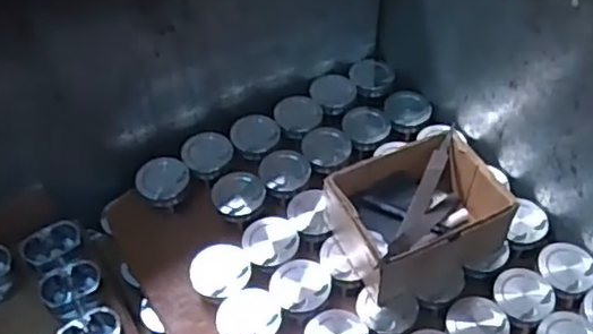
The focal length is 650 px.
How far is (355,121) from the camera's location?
0.999 m

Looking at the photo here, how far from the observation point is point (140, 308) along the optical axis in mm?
877

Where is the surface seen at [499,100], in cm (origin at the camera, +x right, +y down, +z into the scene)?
(27.5, -9.1, 86.9)

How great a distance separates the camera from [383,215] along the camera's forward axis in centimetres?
83.5

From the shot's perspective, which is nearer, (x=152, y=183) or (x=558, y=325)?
(x=558, y=325)

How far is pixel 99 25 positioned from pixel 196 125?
0.239 meters

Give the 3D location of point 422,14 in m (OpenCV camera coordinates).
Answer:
(0.183, -0.221, 0.941)

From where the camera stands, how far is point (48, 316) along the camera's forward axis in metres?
0.862

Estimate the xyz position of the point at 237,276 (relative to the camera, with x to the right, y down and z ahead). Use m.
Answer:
(-0.076, 0.141, 0.834)

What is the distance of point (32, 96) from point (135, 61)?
13.1cm

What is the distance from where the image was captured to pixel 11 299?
87.2cm

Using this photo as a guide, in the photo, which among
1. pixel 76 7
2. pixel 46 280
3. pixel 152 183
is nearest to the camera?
pixel 76 7

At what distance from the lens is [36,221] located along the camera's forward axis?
3.034 ft

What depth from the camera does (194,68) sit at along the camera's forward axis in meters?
0.915

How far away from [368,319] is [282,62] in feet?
1.363

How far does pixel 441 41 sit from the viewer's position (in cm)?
92.7

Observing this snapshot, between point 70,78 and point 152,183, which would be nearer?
point 70,78

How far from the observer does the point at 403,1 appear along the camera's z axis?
97.1cm

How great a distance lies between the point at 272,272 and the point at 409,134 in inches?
12.78

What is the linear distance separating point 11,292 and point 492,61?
0.703m

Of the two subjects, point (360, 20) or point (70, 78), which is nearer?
point (70, 78)

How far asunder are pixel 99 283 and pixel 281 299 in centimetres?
24.3

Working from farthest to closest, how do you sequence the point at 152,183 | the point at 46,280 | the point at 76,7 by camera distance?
the point at 152,183 → the point at 46,280 → the point at 76,7
